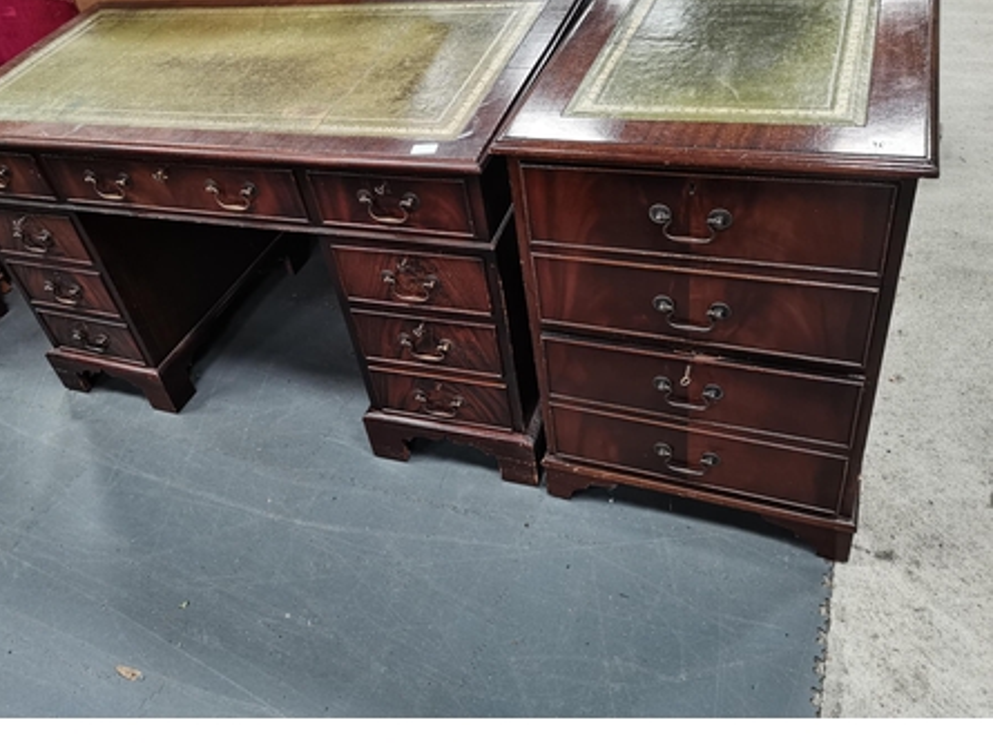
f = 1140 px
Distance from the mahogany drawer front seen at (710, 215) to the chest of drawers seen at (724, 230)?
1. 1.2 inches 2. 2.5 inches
1
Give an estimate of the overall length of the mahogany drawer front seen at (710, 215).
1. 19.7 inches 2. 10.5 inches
1
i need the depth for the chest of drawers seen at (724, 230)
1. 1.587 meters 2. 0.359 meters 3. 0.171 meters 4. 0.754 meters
1
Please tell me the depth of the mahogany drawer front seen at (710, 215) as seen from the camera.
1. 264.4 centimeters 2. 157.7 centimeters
2
